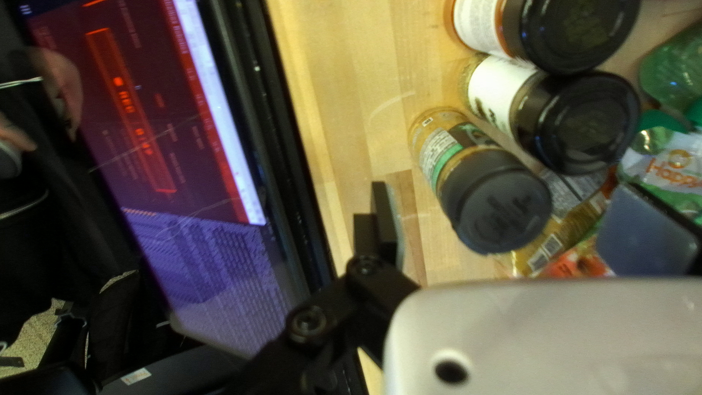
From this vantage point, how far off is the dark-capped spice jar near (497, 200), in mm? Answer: Approximately 166 millimeters.
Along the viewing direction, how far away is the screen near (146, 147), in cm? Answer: About 30.0 centimeters from the camera.
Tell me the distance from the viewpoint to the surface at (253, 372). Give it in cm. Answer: It's roughly 9.2 centimeters from the lens.
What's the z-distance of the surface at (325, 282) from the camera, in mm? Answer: About 319 millimeters from the camera.
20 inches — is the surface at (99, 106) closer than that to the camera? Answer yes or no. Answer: Yes
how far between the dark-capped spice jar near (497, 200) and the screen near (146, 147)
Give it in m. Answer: 0.261 meters
